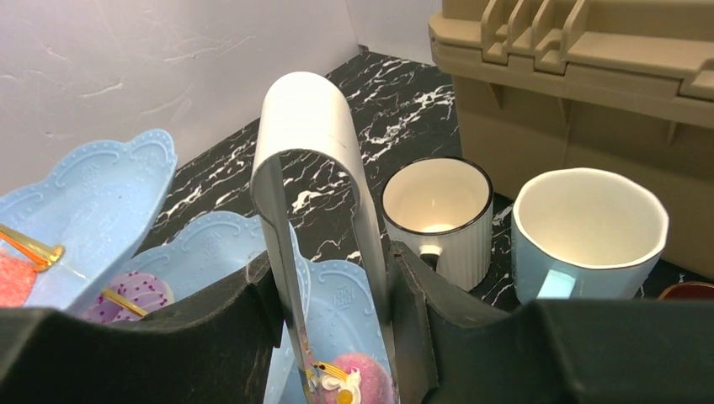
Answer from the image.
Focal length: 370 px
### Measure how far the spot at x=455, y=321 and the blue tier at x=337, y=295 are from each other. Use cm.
29.1cm

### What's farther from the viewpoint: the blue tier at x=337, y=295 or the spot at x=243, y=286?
the blue tier at x=337, y=295

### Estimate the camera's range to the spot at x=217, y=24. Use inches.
23.9in

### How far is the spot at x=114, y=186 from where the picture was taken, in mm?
186mm

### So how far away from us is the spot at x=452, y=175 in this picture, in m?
0.301m

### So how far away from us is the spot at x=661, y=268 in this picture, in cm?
29.4cm

